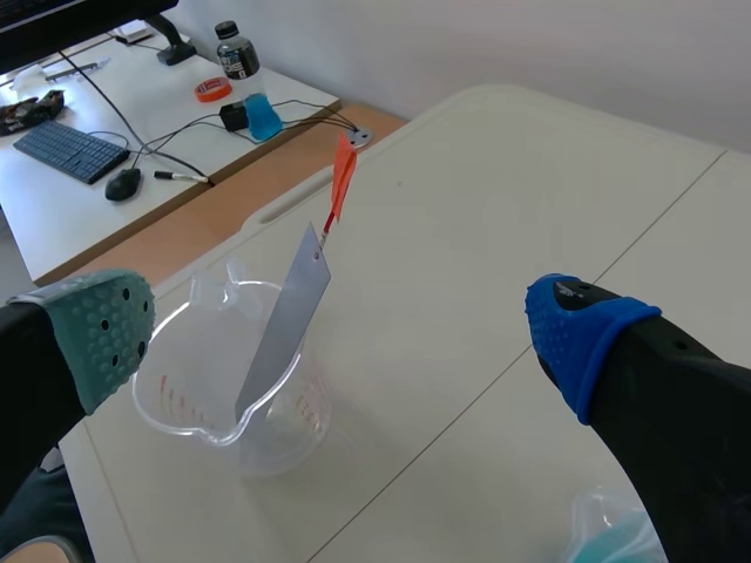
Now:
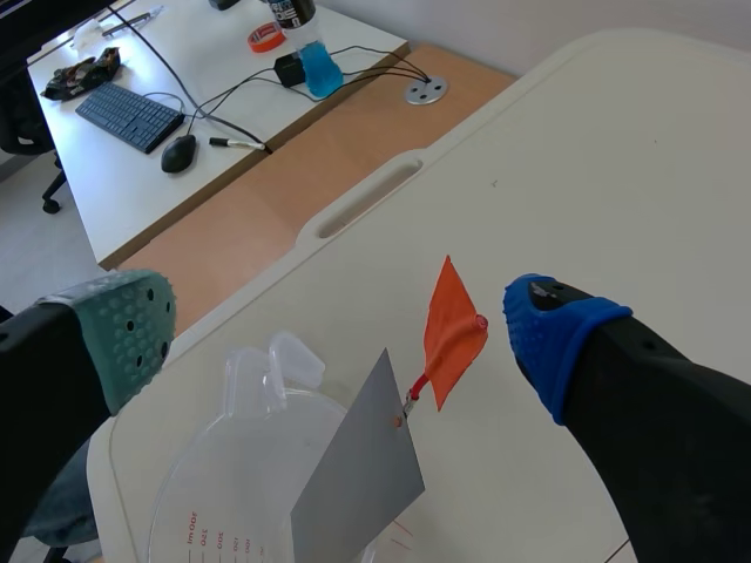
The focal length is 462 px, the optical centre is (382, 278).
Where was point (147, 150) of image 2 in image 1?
[90, 181]
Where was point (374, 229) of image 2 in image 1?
[307, 216]
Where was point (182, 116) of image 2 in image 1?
[127, 152]
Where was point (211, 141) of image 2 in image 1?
[156, 174]
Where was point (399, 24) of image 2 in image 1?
[333, 85]
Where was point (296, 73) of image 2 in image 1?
[239, 119]
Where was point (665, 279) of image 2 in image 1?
[518, 240]
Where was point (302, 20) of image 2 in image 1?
[247, 73]
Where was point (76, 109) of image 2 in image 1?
[14, 144]
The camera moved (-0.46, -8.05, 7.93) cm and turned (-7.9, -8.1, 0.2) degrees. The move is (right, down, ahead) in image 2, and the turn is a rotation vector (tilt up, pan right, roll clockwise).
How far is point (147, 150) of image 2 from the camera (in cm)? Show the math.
Same point in image 1: (90, 181)
Lens distortion: small
Without the rotation = (90, 181) rotated by (7.9, 8.1, -0.2) degrees = (165, 123)
Shift in y = 123 - 150 = -27 px
Pixels from centre = 123 - 278 = -155 px
Depth = (focal length × move down - pixels from centre × move ahead) / shift = (462 × (-8.05) - (-155) × 7.93) / (-27) = (-3719.1 - (-1229.15)) / (-27) = -2489.95 / (-27) = 92.2 cm
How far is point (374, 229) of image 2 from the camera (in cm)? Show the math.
Same point in image 1: (307, 216)
Lens distortion: small
Without the rotation = (307, 216) rotated by (7.9, 8.1, -0.2) degrees = (372, 151)
Shift in y = 151 - 229 = -78 px
Pixels from centre = 151 - 278 = -127 px
Depth = (focal length × move down - pixels from centre × move ahead) / shift = (462 × (-8.05) - (-127) × 7.93) / (-78) = (-3719.1 - (-1007.11)) / (-78) = -2711.99 / (-78) = 34.8 cm
